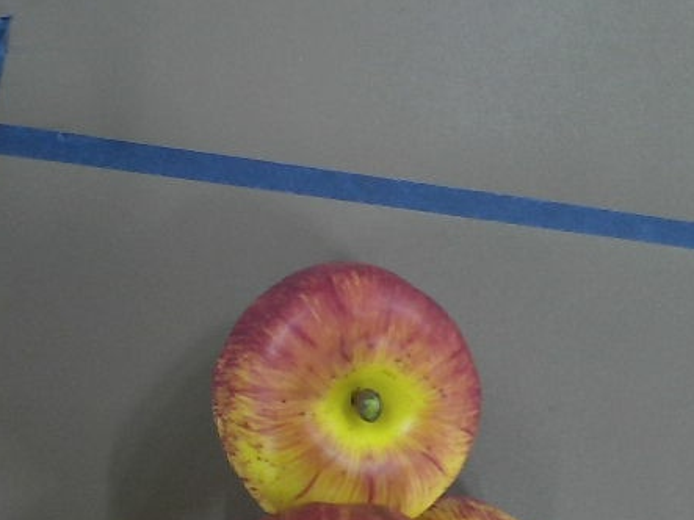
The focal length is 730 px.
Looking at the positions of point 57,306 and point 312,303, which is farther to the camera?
point 57,306

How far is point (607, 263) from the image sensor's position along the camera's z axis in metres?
0.260

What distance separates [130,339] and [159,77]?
85 millimetres

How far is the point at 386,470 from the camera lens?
0.609ft

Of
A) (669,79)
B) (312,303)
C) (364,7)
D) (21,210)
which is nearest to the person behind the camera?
(312,303)

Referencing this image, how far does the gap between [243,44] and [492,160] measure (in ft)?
0.305

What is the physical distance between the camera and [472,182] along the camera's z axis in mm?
251

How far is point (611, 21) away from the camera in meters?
0.265

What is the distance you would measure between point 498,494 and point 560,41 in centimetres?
15.6

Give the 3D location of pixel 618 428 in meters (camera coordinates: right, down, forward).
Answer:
(0.092, 0.057, 0.259)

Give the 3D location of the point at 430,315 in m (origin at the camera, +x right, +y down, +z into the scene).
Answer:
(0.021, 0.014, 0.192)

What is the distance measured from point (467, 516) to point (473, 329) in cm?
6.1

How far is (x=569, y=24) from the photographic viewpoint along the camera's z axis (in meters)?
0.261

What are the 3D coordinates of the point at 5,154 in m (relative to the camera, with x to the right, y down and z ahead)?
(-0.107, -0.033, 0.220)

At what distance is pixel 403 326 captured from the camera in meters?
0.188

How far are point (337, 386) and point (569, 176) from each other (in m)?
0.124

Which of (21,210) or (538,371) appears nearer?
(21,210)

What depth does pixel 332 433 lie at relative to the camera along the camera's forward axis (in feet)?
0.603

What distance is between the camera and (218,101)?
0.235 m

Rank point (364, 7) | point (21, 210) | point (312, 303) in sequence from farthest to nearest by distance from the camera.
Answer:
point (364, 7), point (21, 210), point (312, 303)

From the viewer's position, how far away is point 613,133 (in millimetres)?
263

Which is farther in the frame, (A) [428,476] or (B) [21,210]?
(B) [21,210]

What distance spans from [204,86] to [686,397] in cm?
19.7
